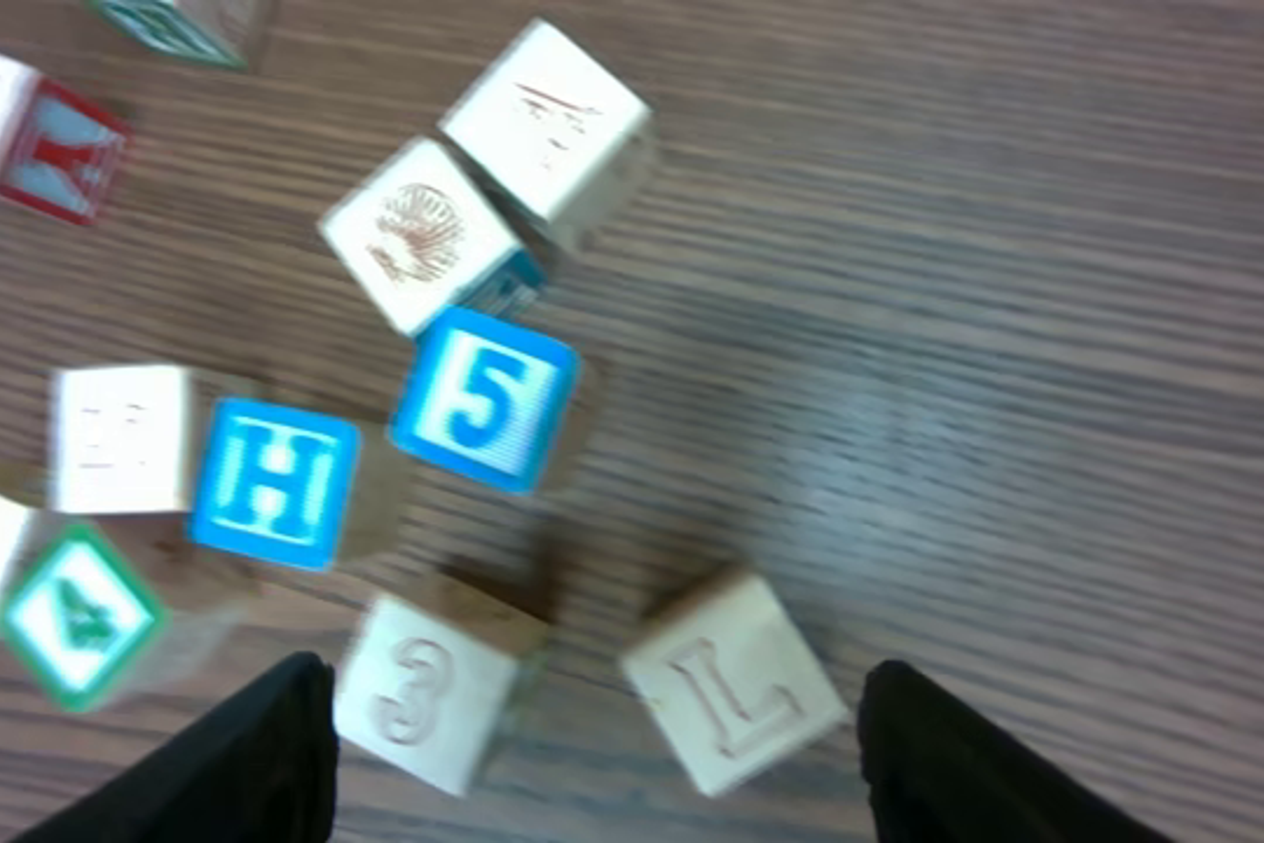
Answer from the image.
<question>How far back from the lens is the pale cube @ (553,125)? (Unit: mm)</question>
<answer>about 150 mm</answer>
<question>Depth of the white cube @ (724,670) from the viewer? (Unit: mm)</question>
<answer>about 136 mm</answer>
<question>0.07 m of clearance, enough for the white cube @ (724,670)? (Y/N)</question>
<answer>Y</answer>
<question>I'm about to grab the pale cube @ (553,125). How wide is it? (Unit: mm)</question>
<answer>about 39 mm</answer>
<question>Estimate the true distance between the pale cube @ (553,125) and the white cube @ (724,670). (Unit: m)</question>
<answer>about 0.109 m</answer>
